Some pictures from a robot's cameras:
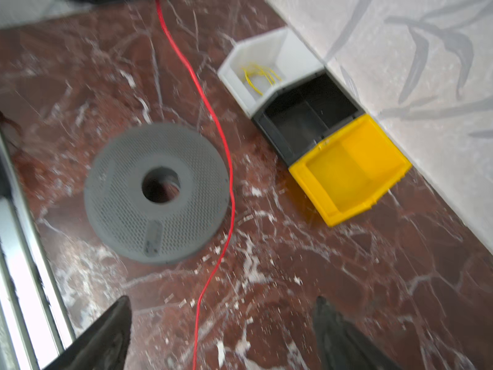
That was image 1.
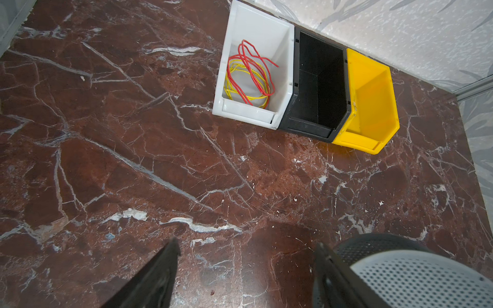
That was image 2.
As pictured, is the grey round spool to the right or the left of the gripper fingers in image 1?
left
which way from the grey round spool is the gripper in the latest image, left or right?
left
